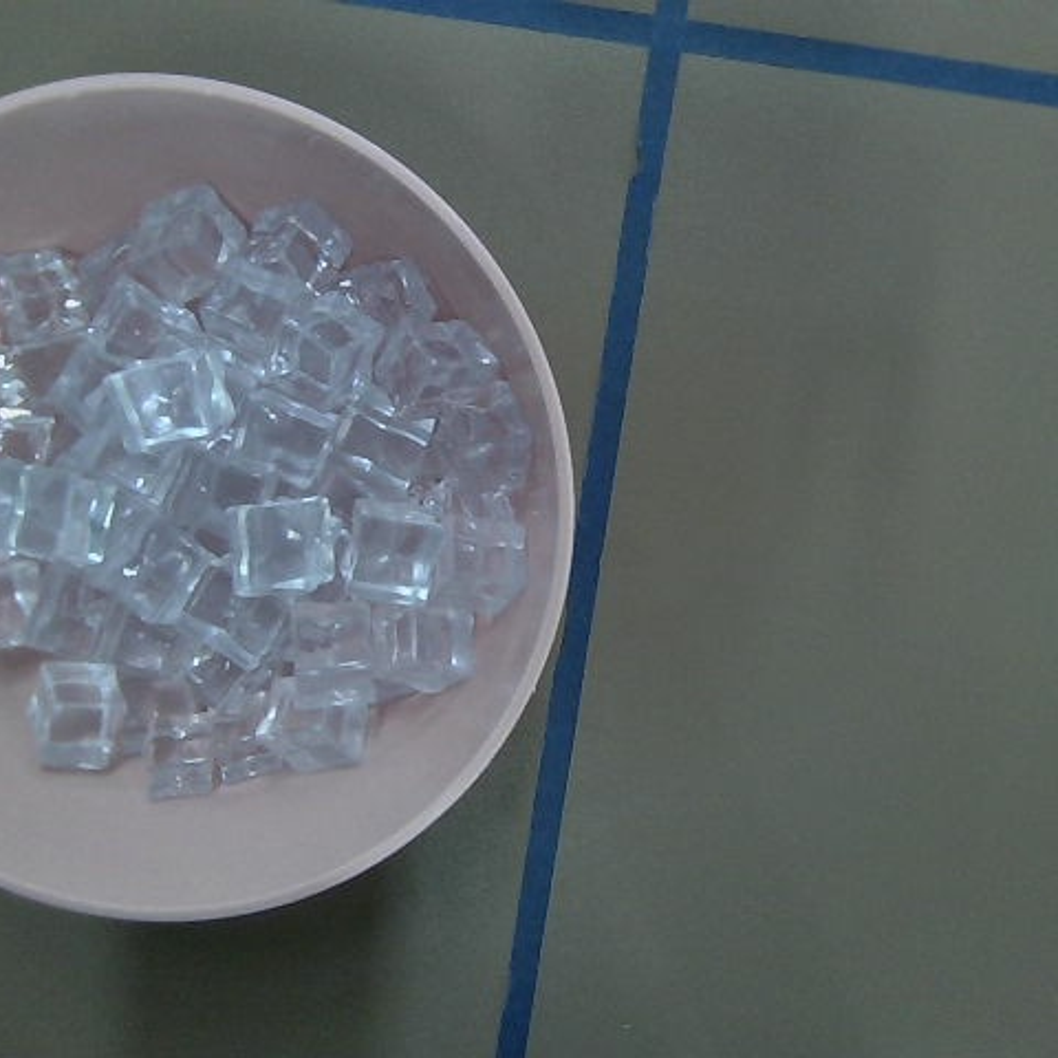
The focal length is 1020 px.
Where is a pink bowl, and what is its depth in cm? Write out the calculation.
Position in the image: (54, 164)
Edges: (207, 82), (207, 918)
Apparent size = 918 - 82 = 836 px
Real size ≈ 19.8 cm
Depth = focal length · real size / apparent size = 1020 · 19.8 / 836 = 24.2 cm
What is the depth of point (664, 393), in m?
0.33
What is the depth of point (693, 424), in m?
0.33
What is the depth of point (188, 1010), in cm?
35.0
